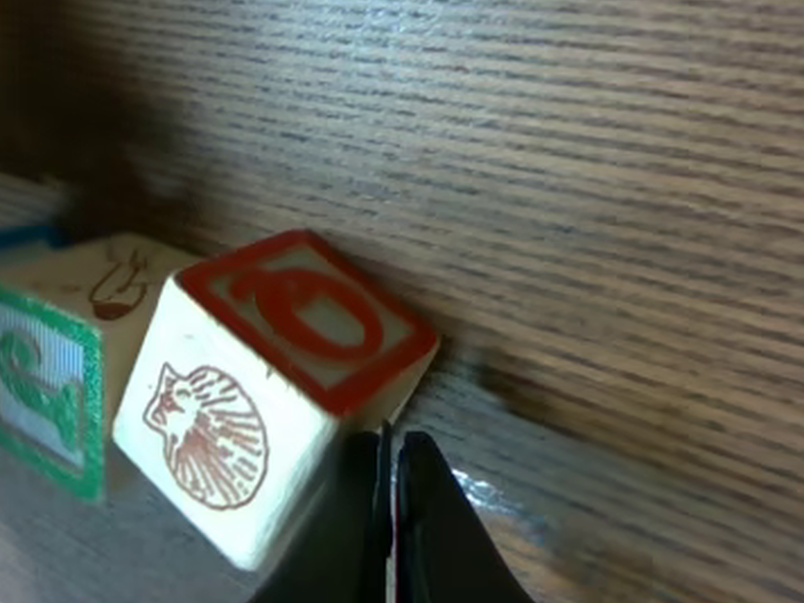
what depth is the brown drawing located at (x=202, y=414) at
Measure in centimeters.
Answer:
9.3 centimeters
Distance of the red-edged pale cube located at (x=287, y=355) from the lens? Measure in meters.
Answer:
0.092 meters
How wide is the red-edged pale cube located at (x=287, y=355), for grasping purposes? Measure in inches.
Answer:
1.6 inches
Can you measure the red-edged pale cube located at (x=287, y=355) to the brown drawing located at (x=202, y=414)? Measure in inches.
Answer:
0.5 inches
